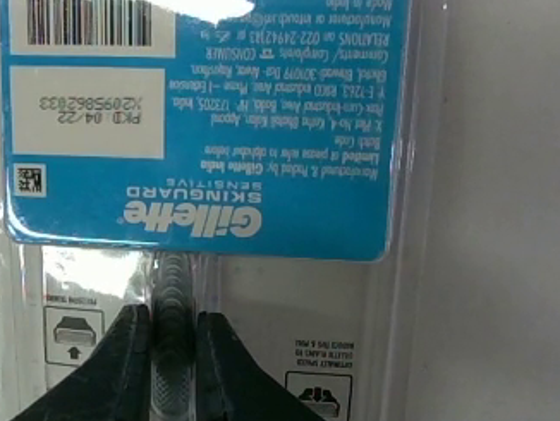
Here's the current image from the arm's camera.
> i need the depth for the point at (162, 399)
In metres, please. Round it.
Estimated at 0.14 metres.
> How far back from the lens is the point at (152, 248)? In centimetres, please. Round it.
14 centimetres.
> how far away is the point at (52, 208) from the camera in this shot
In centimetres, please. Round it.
It's about 13 centimetres away.
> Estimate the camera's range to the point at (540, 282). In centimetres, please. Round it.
About 20 centimetres from the camera.
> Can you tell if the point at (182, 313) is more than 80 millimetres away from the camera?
Yes.
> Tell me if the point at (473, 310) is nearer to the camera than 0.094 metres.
No.
